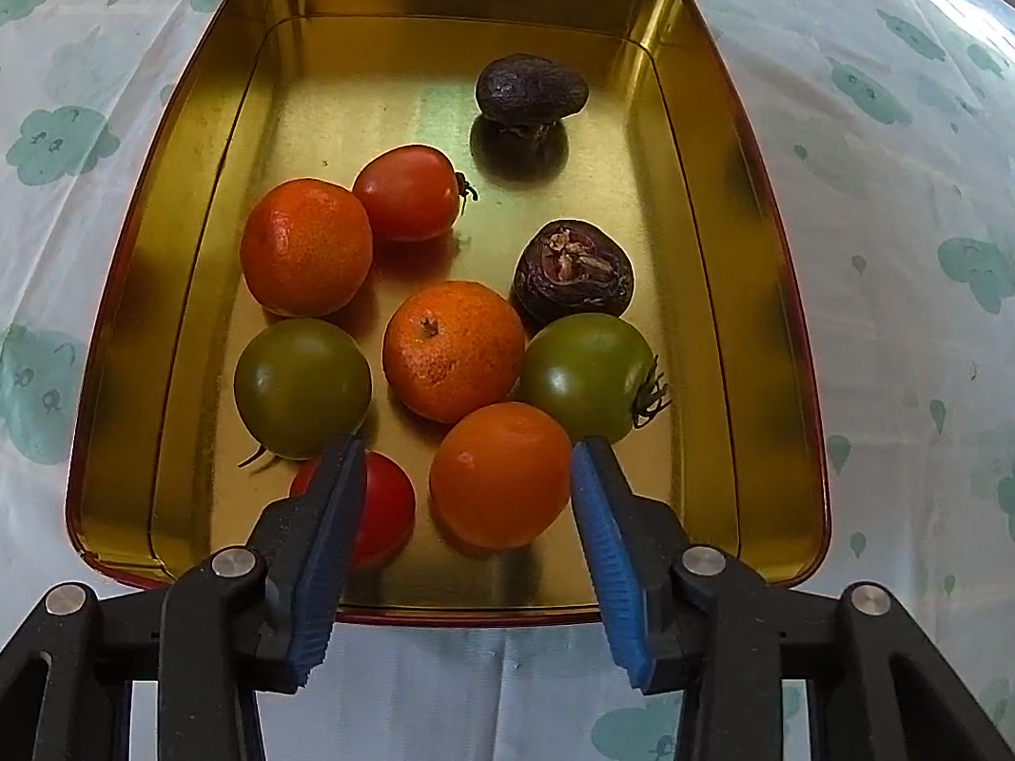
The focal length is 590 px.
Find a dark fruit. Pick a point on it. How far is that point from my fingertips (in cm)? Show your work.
Where the fingertips would meet: at (467, 453), depth ≈ 13.1 cm
Dark fruit: at (570, 269), depth ≈ 16.7 cm
Forward = object depth − fingertip depth = 16.7 − 13.1 = 3.6 cm
Right of the fingertips ≈ 2.9 cm
Down from the fingertips ≈ -4.4 cm
Distance = √(forward² + right² + down²) = √(3.6² + 2.9² + (-4.4)²) = 6.4 cm
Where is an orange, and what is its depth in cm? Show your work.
Location: (454, 346)
Edges: (387, 380), (517, 318)
Apparent size = √((517 − 387)² + (380 − 318)²) = 144 px
Actual size ≈ 3.7 cm
Depth = focal length × actual size ÷ apparent size = 590 × 3.7 ÷ 144 = 15.2 cm
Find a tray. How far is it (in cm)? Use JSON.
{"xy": [348, 47], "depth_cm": 23.1}
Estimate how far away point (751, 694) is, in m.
0.048
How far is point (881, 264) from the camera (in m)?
0.209
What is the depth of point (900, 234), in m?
0.219
